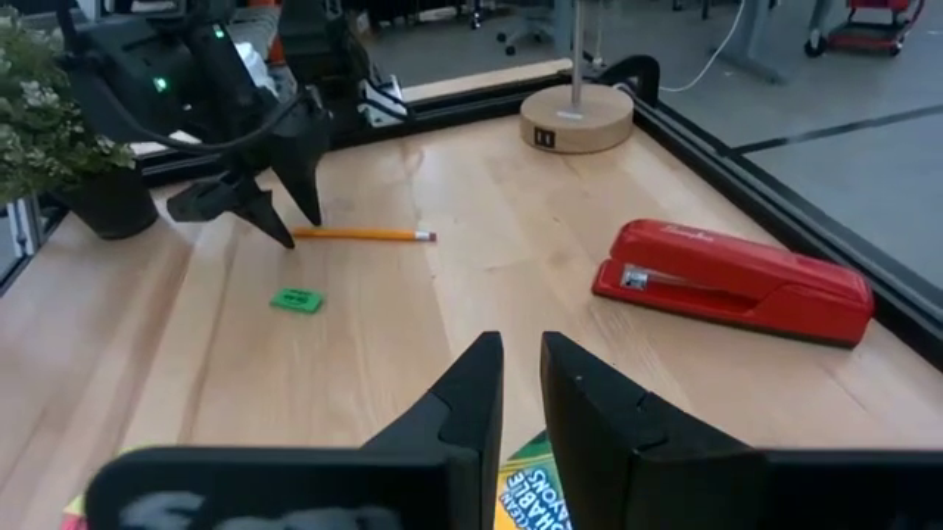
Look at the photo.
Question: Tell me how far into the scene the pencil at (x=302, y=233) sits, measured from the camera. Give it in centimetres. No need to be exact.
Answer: It's roughly 50 centimetres from the lens.

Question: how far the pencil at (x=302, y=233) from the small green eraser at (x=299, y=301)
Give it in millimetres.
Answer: They're about 108 millimetres apart.

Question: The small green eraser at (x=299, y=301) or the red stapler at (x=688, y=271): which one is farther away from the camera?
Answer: The small green eraser, by depth.

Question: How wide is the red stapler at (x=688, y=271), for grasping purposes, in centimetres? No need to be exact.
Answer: 6 centimetres

